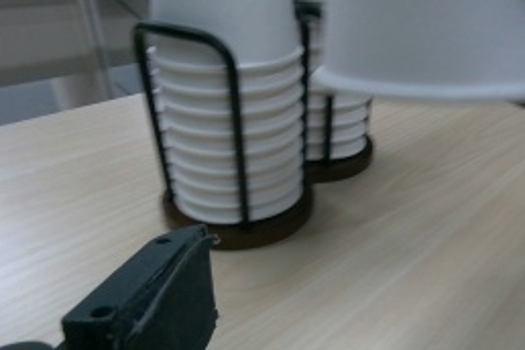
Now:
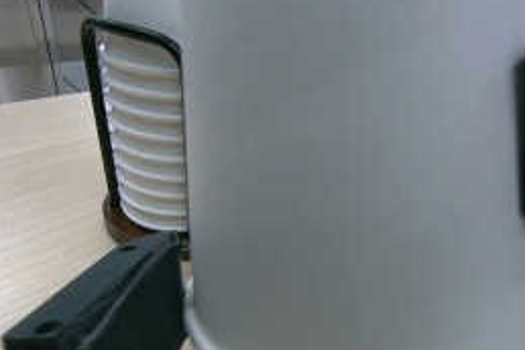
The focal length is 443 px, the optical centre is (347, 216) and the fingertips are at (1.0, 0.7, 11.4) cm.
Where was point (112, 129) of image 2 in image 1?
[166, 127]
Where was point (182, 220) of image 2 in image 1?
[236, 212]
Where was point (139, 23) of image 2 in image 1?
[185, 23]
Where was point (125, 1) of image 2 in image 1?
[171, 2]
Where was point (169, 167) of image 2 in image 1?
[223, 161]
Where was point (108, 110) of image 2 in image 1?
[160, 110]
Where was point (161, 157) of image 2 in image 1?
[214, 152]
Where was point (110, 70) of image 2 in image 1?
[161, 71]
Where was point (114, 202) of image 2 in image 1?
[170, 198]
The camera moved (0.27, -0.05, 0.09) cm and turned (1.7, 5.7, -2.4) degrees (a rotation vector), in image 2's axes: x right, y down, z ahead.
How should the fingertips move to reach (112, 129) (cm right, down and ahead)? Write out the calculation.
In image 1: (166, 127)
Lens distortion: small
Corrected for the turn = (166, 127) rotated by (-1.7, -5.7, 2.4) degrees = (117, 128)
Parallax in x = 117 - 112 = 5 px, too small to triangulate
Depth by eye ≈ 25.5 cm
Right of the camera = (x - centre x) × depth / focal length = (112 - 347) × 25.5 / 443 = -13.5 cm
Down from the camera = (y - centre y) × depth / focal length = (129 - 216) × 25.5 / 443 = -5.0 cm
Offset = (right, down, depth) - fingertips = (-13.5, -5.0, 25.5) - (1.0, 0.7, 11.4) = (-14.5, -5.7, 14.1) cm
Would closing now pinch that exact spot? no
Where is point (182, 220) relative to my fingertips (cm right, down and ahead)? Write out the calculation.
In image 1: (236, 212)
Lens distortion: small
Corrected for the turn = (236, 212) rotated by (-1.7, -5.7, 2.4) degrees = (188, 220)
Parallax in x = 188 - 182 = 6 px, too small to triangulate
Depth by eye ≈ 26.4 cm
Right of the camera = (x - centre x) × depth / focal length = (182 - 347) × 26.4 / 443 = -9.8 cm
Down from the camera = (y - centre y) × depth / focal length = (220 - 216) × 26.4 / 443 = 0.2 cm
Offset = (right, down, depth) - fingertips = (-9.8, 0.2, 26.4) - (1.0, 0.7, 11.4) = (-10.8, -0.5, 15.0) cm
Would closing now pinch that exact spot? no
